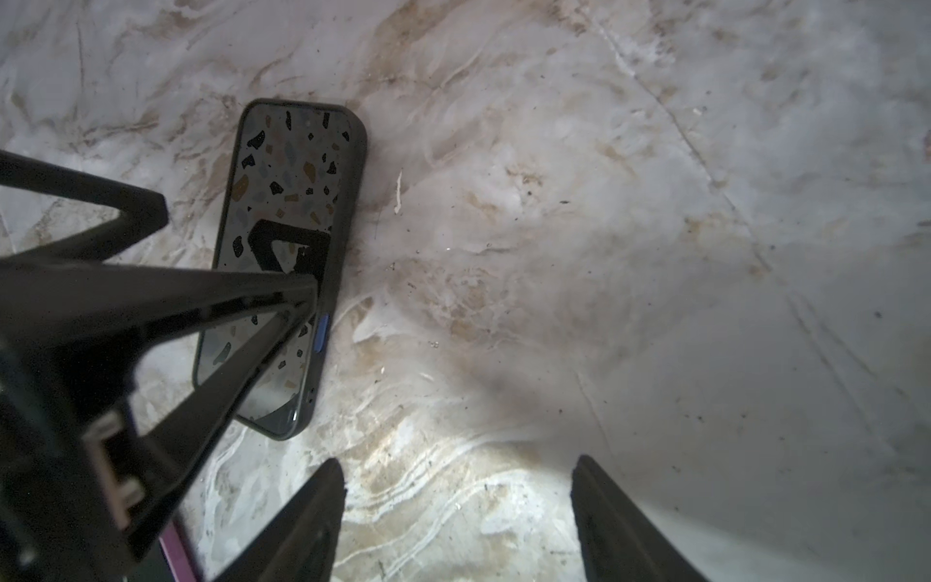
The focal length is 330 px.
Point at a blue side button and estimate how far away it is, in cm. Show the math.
Location: (321, 340)
Endpoints: (316, 352), (326, 314)
Span in pixels = √((326 − 316)² + (352 − 314)²) = 39 px
Real span ≈ 1.7 cm
Distance from the camera = focal length × real span / span in pixels = 330 × 1.7 / 39 = 14.4 cm
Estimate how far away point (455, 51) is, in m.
0.146
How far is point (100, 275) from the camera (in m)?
0.062
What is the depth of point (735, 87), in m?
0.113
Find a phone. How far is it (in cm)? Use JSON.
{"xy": [302, 144], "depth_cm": 15.5}
